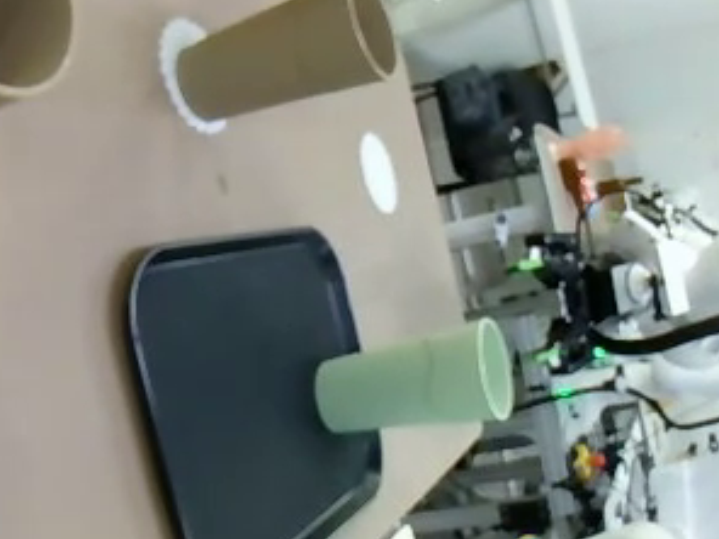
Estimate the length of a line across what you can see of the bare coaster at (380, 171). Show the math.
True size: about 9.7 cm
Opposite edges: (368, 132), (388, 212)
Size in the image = sqrt((388 - 368)^2 + (212 - 132)^2) = 82 px
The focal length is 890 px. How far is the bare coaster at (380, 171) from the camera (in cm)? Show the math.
Distance from the camera = focal length * true size / size in the image = 890 * 9.7 / 82 = 105.3 cm
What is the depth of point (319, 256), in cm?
83.5
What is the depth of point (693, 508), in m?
2.50
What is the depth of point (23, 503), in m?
0.45
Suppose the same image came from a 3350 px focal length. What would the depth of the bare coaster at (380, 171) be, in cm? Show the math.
Distance from the camera = focal length * true size / size in the image = 3350 * 9.7 / 82 = 396.3 cm
